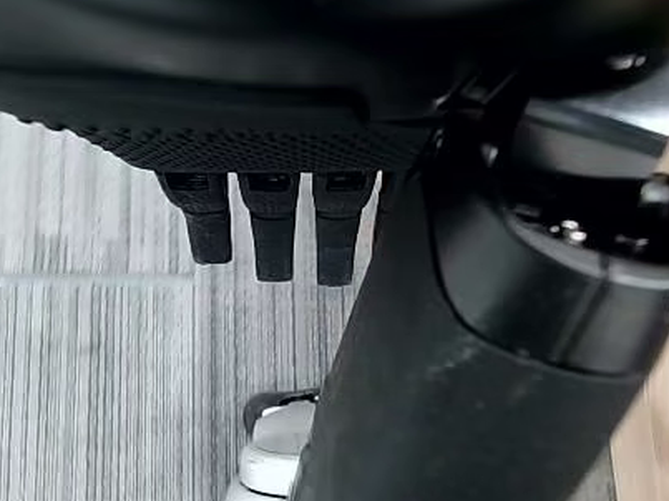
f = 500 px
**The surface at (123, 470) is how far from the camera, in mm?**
Approximately 522 millimetres

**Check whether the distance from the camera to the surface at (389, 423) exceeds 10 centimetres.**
No

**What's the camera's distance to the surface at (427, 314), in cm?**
Approximately 6.6 centimetres

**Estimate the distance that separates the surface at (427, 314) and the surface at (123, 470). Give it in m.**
Approximately 0.559 metres

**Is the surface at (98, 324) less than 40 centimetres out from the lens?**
No

